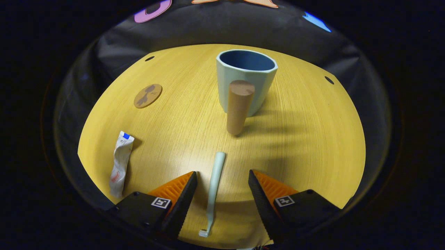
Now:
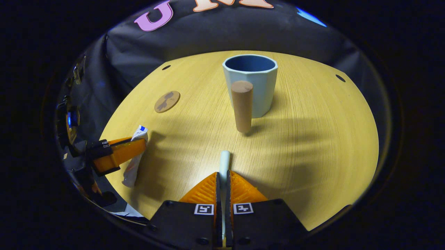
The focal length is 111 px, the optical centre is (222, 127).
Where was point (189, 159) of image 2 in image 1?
[175, 162]
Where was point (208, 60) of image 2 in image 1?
[194, 52]
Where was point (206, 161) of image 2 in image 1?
[194, 164]
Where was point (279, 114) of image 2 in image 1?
[268, 114]
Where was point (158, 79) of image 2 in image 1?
[140, 70]
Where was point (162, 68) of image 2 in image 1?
[145, 60]
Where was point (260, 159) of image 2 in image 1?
[250, 161]
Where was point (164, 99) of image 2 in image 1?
[145, 92]
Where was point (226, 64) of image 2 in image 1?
[221, 59]
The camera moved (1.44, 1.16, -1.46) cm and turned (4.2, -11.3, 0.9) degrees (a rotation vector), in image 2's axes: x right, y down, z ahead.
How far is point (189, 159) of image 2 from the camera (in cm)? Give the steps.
Same point in image 1: (175, 162)
Lens distortion: too large to triangulate
Depth ≈ 16.9 cm
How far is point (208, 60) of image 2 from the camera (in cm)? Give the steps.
Same point in image 1: (194, 52)
Lens distortion: too large to triangulate
Depth ≈ 36.8 cm
